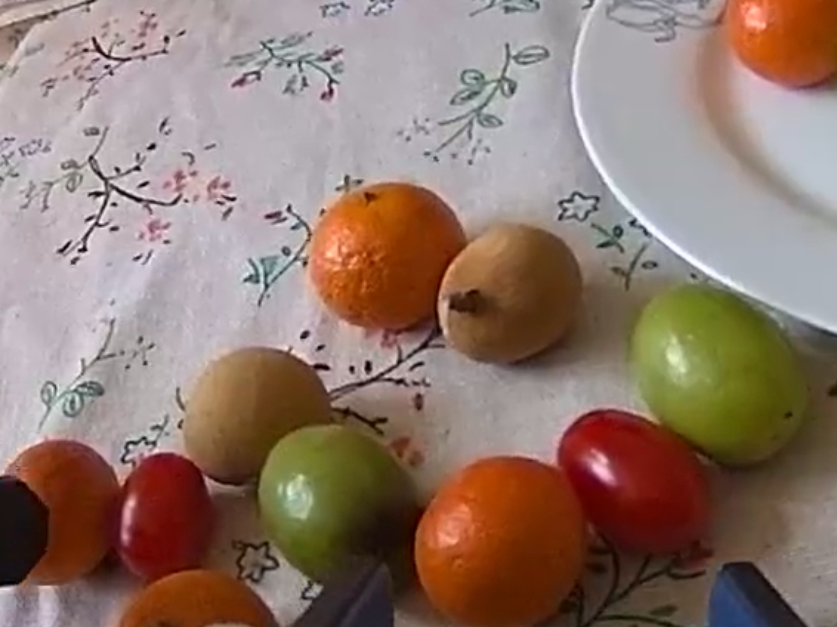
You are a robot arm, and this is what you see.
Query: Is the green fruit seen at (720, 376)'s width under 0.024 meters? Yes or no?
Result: no
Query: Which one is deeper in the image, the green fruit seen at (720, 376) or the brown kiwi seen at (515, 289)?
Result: the brown kiwi
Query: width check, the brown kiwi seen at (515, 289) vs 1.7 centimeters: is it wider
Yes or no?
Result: yes
